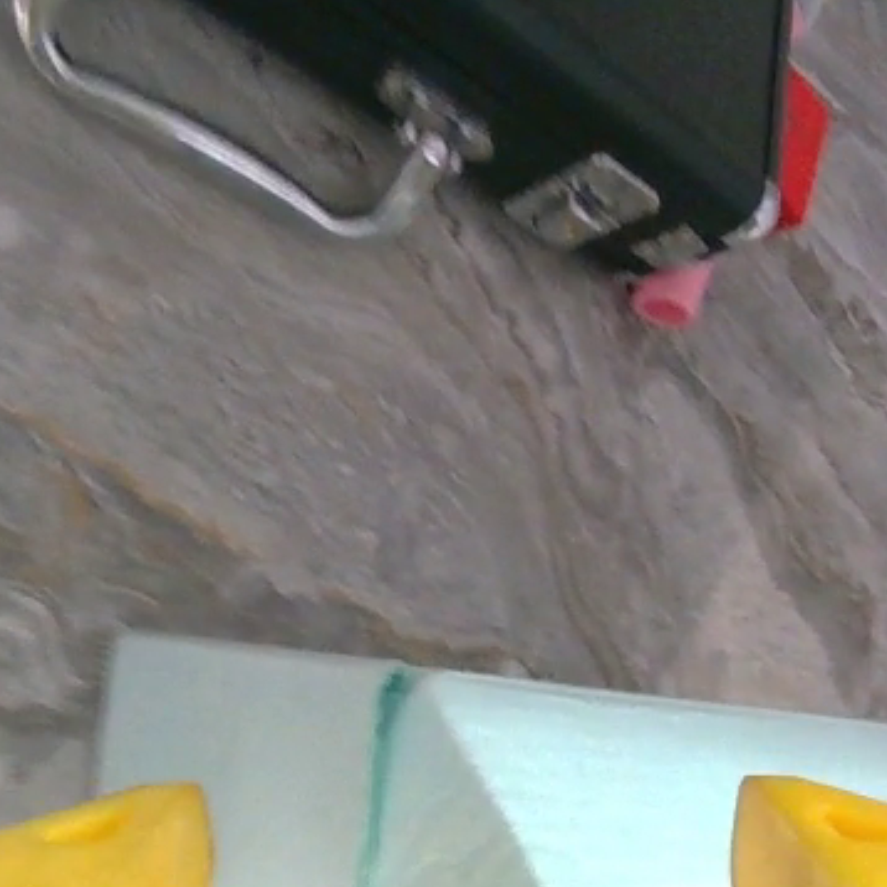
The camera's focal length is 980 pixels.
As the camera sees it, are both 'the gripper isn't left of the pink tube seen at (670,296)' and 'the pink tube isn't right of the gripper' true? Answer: no
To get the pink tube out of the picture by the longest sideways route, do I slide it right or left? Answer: left
